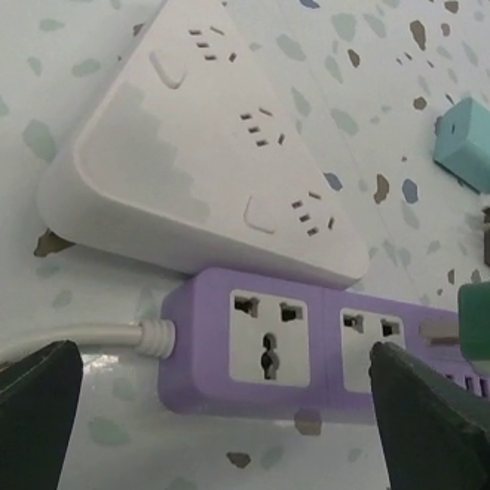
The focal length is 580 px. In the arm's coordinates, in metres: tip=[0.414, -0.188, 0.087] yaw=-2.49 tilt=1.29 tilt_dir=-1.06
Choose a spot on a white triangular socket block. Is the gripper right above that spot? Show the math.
White triangular socket block: pixel (202, 137)
Going straight down, the gripper lands at: (135, 402)
Error right in the image ≈ 0.005 m
Error up in the image ≈ 0.091 m
Image right, in the arm's axes = (cos(yaw), sin(yaw)) = (cos(-2.49), sin(-2.49)) = (-0.795, -0.606)
Image up, in the arm's axes = (-sin(yaw), cos(yaw)) = (0.606, -0.795)
Move = error right · image right + error up · image up = 0.005 · (-0.795, -0.606) + 0.091 · (0.606, -0.795) = (0.051, -0.075) m
New position = tip + move = (0.414, -0.188) + (0.051, -0.075) = (0.465, -0.263) m
Distance to move = √(0.051² + (-0.075)²) = 0.091 m
Lined up (within 0.02 m)? 0.091 ≥ 0.02, so no
